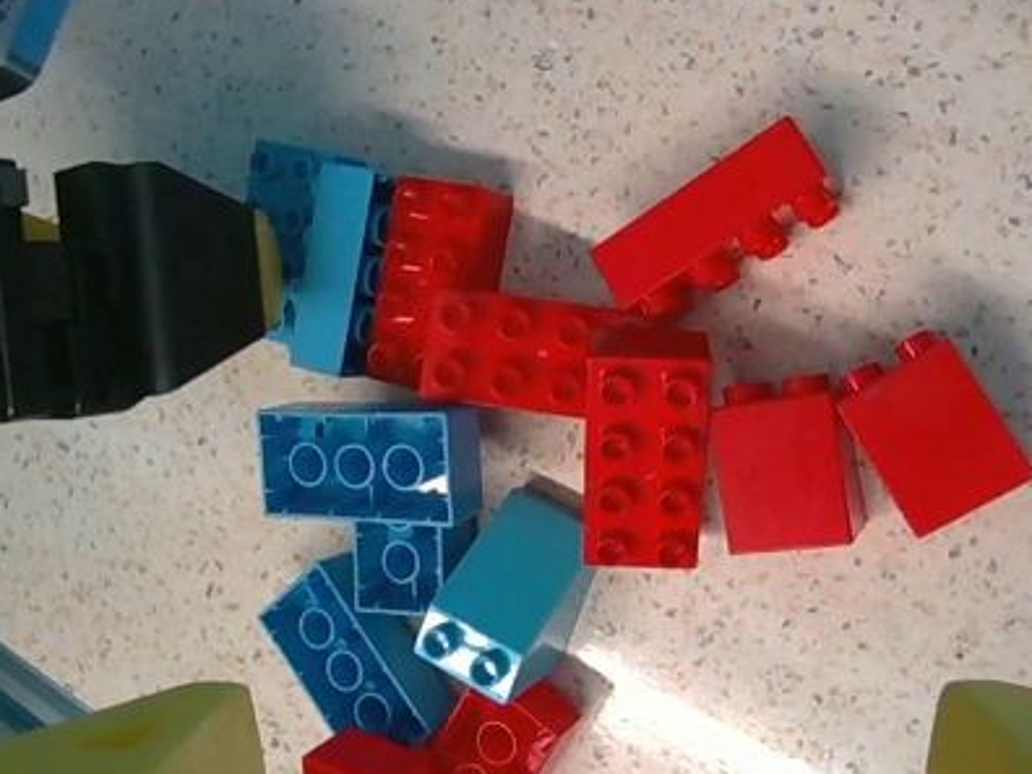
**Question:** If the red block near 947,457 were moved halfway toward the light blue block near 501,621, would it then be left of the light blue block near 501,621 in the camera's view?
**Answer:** no

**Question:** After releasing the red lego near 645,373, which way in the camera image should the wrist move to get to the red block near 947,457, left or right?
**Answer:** right

